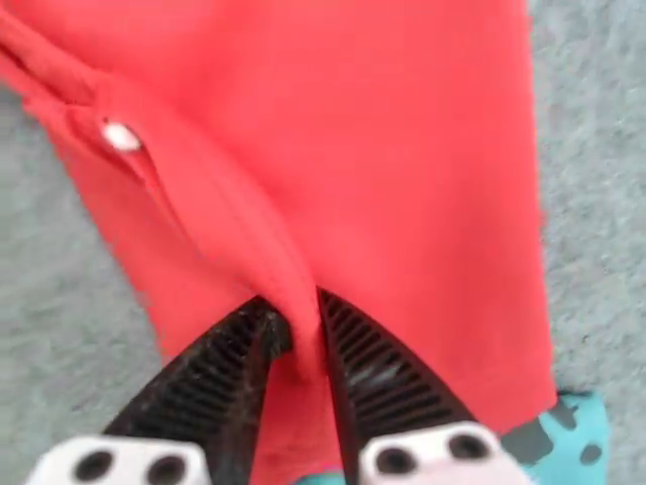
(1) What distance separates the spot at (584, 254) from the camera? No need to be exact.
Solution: Roughly 178 mm
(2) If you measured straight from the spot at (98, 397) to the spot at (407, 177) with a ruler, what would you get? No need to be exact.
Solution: Roughly 127 mm
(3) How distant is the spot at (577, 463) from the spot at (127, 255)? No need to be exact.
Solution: Roughly 188 mm
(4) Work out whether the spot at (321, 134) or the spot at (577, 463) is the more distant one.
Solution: The spot at (577, 463)
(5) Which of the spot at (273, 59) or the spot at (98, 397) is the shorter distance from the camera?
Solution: The spot at (273, 59)
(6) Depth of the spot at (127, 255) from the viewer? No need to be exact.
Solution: Roughly 133 mm
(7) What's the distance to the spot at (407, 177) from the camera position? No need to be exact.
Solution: Roughly 140 mm
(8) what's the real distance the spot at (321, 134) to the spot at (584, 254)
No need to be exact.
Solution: Roughly 118 mm
